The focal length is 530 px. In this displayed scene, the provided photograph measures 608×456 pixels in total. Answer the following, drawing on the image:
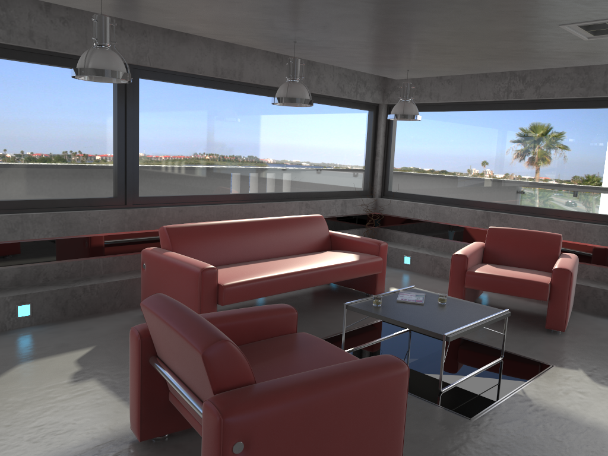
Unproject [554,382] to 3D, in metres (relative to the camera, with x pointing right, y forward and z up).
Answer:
(1.92, 4.04, -1.19)

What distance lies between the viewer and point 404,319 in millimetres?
4039

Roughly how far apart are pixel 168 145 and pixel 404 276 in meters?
3.62

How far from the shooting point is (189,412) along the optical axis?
2.72m

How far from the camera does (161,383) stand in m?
2.91

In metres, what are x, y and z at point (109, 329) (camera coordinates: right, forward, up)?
(-1.74, 4.72, -0.91)

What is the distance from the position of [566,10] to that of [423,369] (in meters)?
2.75

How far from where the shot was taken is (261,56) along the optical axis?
6501 millimetres

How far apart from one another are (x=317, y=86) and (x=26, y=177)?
3.92 m

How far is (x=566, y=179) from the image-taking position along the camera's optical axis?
6.64 m

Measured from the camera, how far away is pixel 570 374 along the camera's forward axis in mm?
4204

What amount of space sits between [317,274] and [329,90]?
128 inches

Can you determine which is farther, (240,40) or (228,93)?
(228,93)

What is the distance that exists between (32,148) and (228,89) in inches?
91.8

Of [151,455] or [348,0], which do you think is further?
[348,0]

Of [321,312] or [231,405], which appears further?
[321,312]

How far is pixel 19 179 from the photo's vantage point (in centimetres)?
490

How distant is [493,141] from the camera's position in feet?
23.9

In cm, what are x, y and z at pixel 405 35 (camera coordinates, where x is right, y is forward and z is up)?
(84, 433, 158)

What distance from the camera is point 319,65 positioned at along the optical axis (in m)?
7.22

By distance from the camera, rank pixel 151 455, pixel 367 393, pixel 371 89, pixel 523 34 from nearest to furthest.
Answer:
pixel 367 393, pixel 151 455, pixel 523 34, pixel 371 89

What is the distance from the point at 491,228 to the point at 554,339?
1631 millimetres

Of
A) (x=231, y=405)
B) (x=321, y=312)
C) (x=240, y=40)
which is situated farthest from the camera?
(x=321, y=312)
